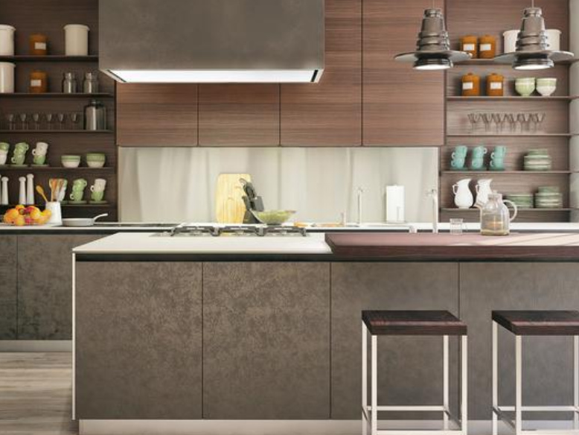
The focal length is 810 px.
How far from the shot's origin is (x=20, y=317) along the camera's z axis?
5991 mm

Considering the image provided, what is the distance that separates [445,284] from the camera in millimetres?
3929

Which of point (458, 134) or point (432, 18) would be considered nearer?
point (432, 18)

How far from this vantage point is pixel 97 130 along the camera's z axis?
6.74 metres

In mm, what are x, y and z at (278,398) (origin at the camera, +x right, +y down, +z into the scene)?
(-53, 885, 3939)

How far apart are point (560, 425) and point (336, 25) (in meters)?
3.62

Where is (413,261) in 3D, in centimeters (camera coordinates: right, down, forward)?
(60, 22, 392)

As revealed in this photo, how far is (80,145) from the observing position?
6.98 metres

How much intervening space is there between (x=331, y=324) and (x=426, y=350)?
19.1 inches

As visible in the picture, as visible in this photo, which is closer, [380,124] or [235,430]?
[235,430]

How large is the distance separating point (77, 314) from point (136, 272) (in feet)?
1.17

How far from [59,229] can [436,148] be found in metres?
3.13

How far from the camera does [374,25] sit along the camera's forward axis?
6372 mm

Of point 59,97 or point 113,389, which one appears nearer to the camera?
point 113,389

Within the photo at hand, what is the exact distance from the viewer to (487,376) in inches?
157

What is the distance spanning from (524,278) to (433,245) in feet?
2.32

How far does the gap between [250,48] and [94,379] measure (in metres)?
2.04

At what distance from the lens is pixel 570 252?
11.6ft

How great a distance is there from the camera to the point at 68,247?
5959mm

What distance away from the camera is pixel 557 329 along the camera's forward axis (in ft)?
10.6

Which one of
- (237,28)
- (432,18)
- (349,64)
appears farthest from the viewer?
(349,64)

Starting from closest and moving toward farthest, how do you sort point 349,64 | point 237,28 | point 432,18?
point 432,18, point 237,28, point 349,64

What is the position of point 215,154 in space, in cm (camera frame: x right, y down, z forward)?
(-63, -53, 681)
